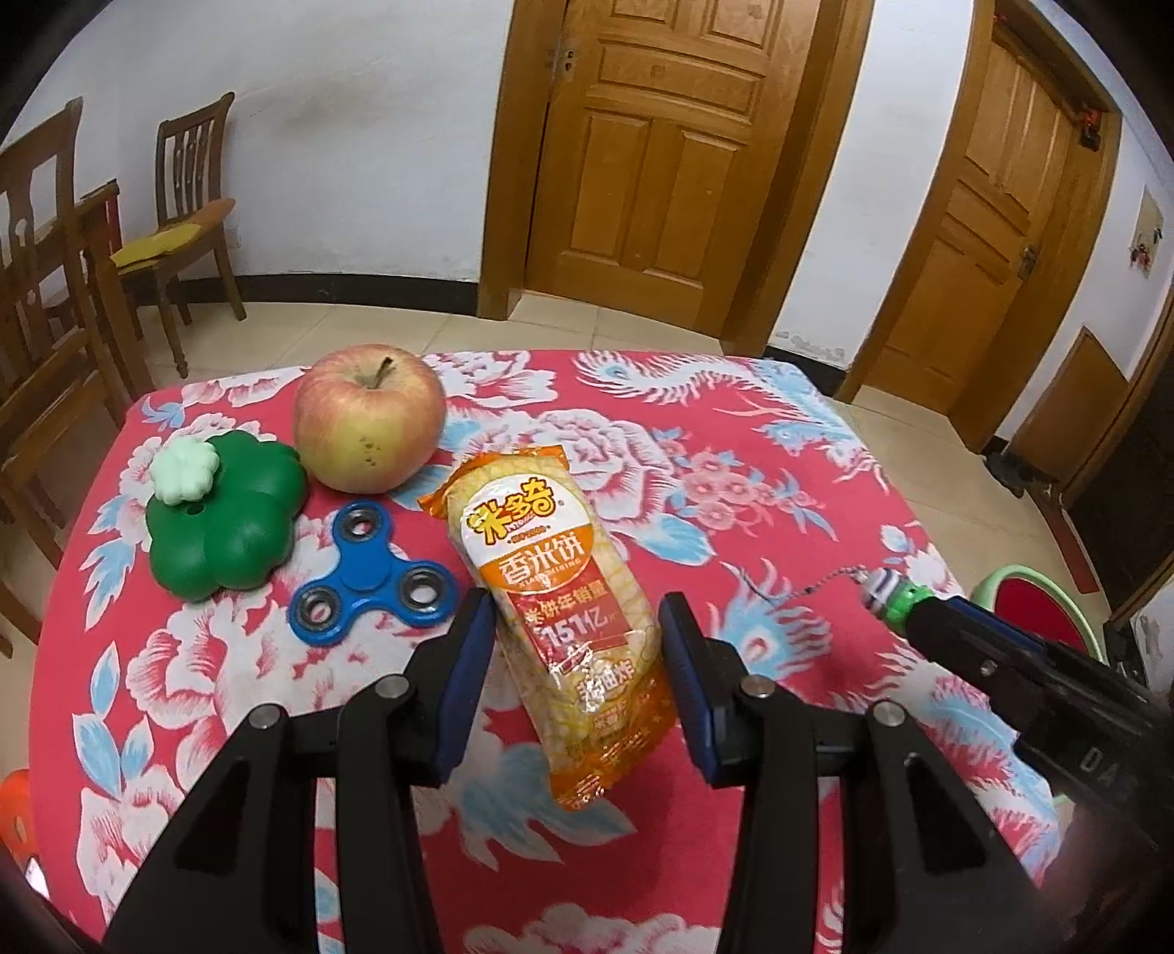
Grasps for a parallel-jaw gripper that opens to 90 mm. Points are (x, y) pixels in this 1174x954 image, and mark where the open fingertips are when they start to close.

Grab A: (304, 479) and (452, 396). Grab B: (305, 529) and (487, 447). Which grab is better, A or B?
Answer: A

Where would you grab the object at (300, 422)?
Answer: [[280, 440], [464, 415]]

